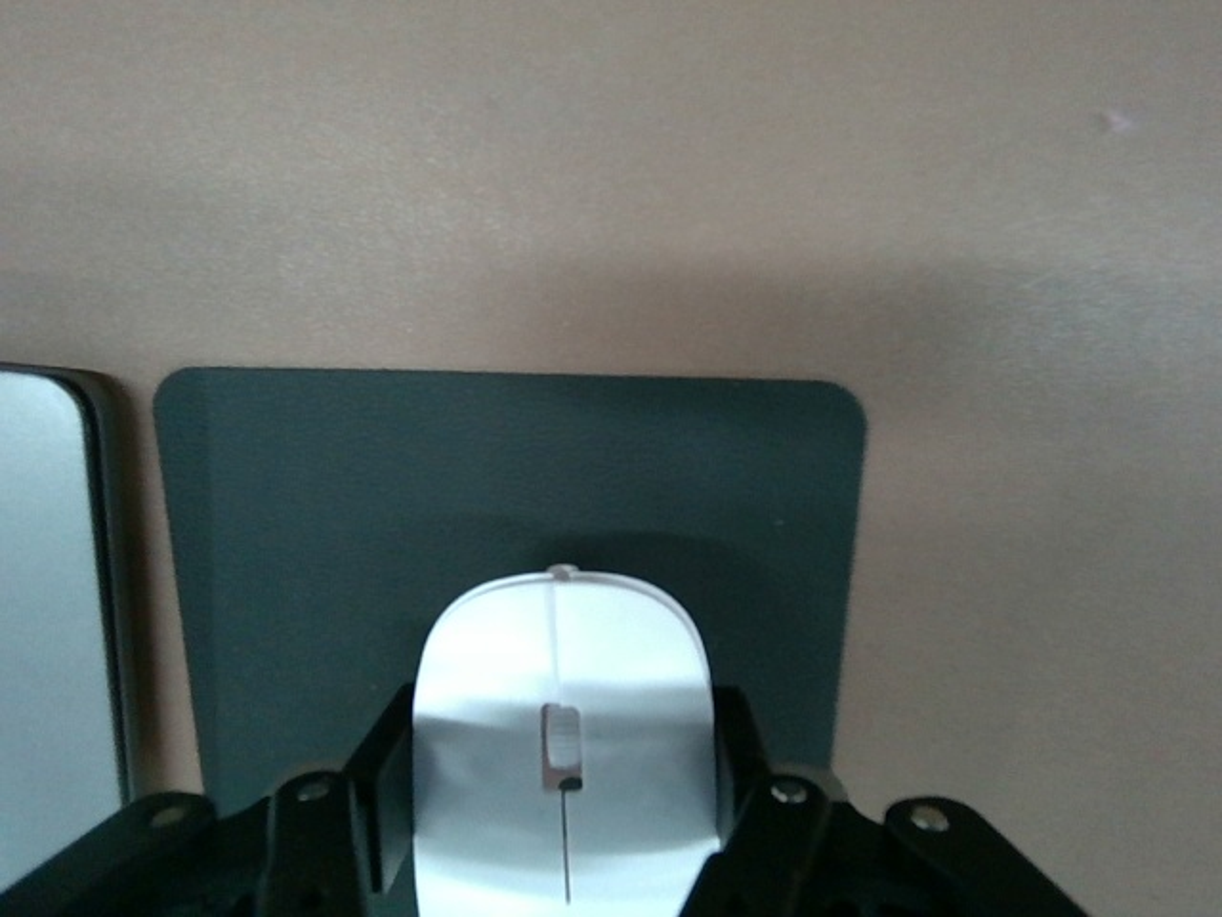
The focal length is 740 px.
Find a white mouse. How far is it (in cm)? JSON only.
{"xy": [562, 715], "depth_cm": 12.9}
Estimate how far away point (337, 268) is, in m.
0.160
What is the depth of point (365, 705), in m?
0.184
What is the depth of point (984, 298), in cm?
15.9
